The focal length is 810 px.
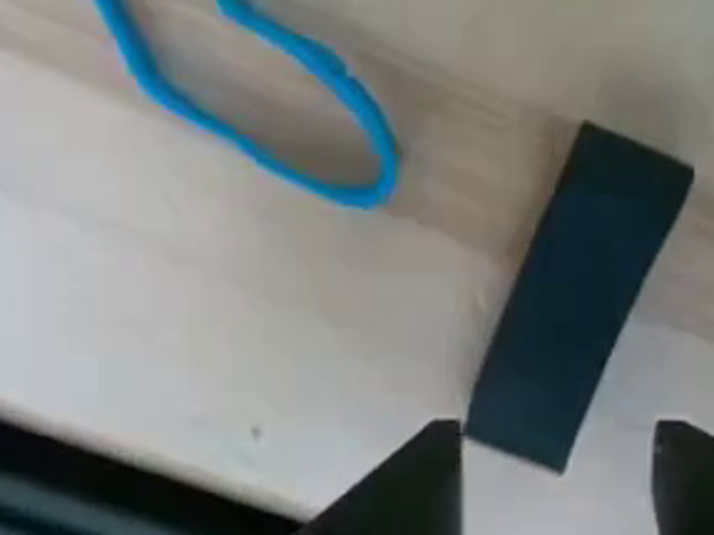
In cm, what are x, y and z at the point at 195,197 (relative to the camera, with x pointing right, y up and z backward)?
(-2.5, 1.1, -13.9)

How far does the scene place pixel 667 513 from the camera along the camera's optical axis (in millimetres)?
93

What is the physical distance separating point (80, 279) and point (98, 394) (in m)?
0.023

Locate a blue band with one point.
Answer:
(259, 60)

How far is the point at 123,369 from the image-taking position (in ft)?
0.503

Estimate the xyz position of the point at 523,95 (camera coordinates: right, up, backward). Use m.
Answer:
(0.026, 0.026, -0.123)

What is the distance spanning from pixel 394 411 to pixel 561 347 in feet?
0.111

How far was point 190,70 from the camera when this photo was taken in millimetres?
131

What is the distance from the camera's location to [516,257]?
0.434ft

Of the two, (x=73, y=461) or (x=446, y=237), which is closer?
(x=446, y=237)

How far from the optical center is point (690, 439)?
0.092 metres

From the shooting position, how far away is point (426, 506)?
3.01 inches

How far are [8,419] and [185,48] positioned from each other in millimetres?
79

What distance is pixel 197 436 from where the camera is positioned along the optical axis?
156 millimetres

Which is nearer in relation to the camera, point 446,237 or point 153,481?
point 446,237

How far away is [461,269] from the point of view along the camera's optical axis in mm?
135

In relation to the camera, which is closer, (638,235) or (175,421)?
(638,235)

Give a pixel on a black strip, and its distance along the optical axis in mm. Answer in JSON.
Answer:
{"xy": [575, 292], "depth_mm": 129}

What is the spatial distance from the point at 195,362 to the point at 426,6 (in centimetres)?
7.4
